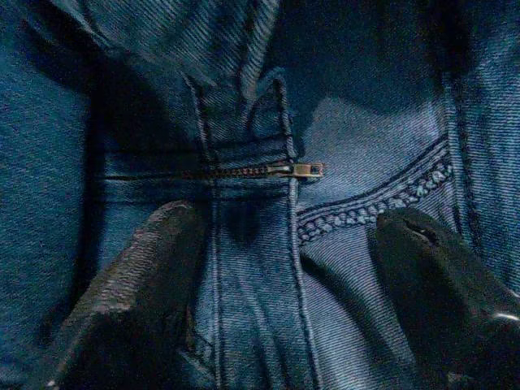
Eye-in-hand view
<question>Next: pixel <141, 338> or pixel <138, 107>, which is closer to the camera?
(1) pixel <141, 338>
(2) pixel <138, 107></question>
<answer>(1) pixel <141, 338></answer>
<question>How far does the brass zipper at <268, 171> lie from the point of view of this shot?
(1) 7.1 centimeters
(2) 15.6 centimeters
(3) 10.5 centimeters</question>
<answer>(3) 10.5 centimeters</answer>
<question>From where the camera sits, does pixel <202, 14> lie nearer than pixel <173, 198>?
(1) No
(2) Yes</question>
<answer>(2) Yes</answer>
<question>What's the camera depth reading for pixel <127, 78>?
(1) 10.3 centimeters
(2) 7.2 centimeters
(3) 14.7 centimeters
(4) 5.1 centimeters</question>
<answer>(1) 10.3 centimeters</answer>
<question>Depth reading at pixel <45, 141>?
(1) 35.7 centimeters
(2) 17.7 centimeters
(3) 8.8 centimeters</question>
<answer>(3) 8.8 centimeters</answer>
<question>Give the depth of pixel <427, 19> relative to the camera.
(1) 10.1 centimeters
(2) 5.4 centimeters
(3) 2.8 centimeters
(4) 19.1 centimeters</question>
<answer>(1) 10.1 centimeters</answer>
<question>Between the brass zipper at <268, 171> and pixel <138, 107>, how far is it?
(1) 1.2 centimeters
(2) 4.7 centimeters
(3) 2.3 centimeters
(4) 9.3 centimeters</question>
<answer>(2) 4.7 centimeters</answer>
